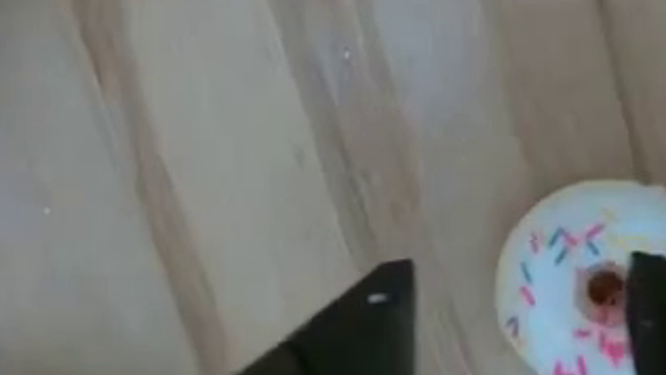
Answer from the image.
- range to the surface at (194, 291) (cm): 18.3
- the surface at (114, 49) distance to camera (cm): 17.7
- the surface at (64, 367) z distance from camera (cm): 19.6
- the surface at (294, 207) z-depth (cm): 17.2
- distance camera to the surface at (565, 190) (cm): 15.1
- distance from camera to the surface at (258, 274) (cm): 17.8
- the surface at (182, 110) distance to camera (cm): 17.5
